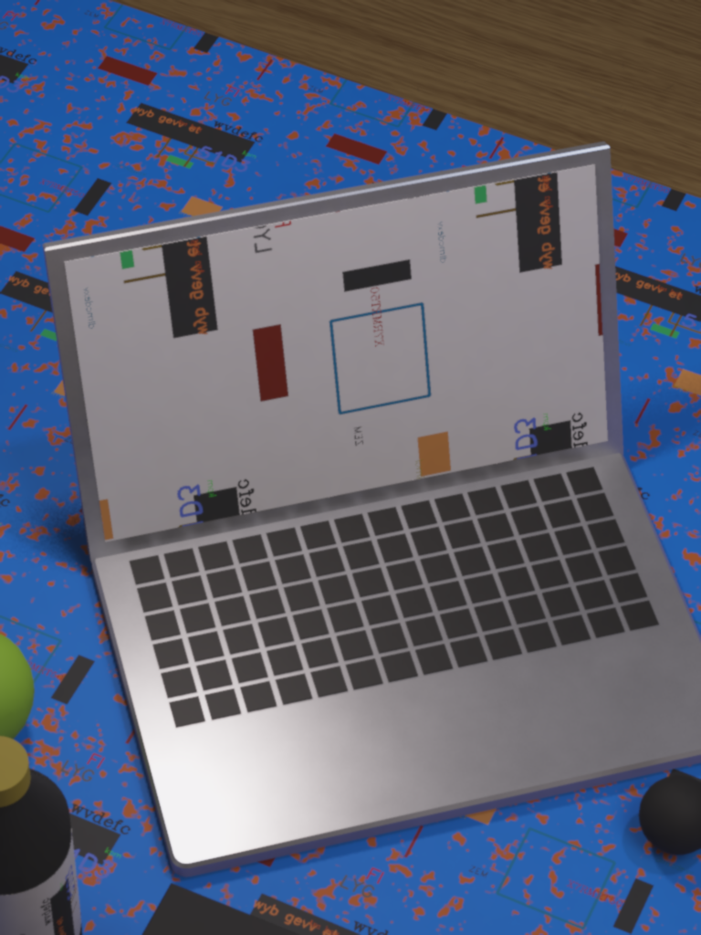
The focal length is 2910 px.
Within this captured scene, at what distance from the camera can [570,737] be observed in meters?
1.501

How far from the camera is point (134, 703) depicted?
150.9 cm

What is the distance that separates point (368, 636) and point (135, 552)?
0.137 meters

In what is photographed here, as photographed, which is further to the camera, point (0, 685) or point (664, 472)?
point (664, 472)

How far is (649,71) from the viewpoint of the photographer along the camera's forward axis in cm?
277.8

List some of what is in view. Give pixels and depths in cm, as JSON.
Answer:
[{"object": "laptop", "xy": [371, 507], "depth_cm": 159.4}]

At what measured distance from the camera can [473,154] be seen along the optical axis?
1785 millimetres

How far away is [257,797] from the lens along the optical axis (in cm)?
147.4

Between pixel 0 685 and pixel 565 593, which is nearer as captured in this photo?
pixel 0 685

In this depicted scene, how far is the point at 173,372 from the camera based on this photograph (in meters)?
1.528

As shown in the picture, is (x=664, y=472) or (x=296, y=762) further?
(x=664, y=472)

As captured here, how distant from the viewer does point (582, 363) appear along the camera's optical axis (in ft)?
5.210

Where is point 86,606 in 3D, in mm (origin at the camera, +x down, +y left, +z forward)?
(75, 142, 1563)

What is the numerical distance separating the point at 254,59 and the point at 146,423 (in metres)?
0.381

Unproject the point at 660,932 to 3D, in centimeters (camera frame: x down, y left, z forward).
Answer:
(23.0, -15.4, 144.2)

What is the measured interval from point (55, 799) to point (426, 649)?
10.38 inches

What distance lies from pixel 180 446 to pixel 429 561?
14.8 cm

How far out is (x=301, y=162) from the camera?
1.778 meters
